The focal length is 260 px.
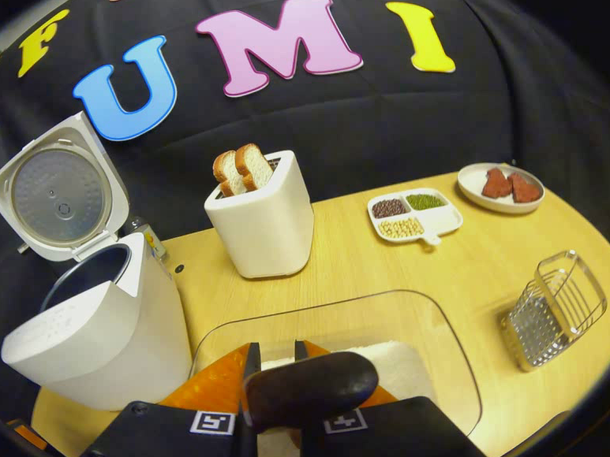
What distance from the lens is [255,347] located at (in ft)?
0.440

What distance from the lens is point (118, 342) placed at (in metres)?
0.150

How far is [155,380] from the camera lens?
17.8 cm

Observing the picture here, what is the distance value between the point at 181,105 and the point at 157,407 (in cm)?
69.5

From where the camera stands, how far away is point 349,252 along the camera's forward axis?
422 millimetres

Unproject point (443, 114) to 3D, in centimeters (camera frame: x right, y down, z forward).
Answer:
(41.6, -37.6, 59.7)

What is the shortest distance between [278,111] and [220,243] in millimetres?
397

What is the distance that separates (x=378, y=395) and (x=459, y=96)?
2.779 ft

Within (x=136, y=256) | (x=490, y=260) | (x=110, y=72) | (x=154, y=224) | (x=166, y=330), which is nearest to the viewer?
(x=166, y=330)

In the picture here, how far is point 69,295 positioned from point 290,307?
0.371 meters

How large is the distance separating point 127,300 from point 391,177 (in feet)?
2.297

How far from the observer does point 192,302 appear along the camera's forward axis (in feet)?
1.323

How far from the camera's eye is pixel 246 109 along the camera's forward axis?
565 millimetres

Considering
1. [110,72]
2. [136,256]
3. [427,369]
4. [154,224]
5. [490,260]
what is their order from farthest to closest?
[154,224] > [110,72] > [490,260] > [136,256] > [427,369]

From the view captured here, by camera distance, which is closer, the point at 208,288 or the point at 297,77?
the point at 208,288

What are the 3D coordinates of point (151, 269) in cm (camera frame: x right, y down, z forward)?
(-19.4, 5.9, 27.8)

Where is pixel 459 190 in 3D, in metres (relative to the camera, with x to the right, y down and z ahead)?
(0.346, -0.097, 0.486)

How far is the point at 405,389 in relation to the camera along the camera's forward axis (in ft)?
0.607

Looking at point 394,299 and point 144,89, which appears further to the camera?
point 144,89

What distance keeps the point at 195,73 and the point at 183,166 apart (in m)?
0.296

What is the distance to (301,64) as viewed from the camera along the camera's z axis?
0.511 metres

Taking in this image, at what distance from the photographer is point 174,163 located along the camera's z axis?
0.610 metres
